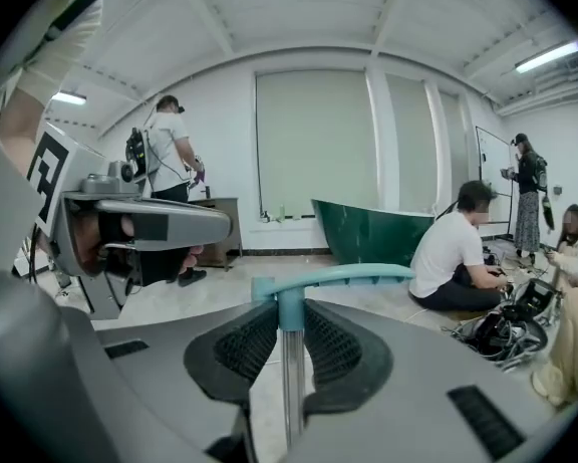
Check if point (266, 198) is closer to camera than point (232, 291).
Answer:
No.
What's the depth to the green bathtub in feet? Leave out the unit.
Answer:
3.7
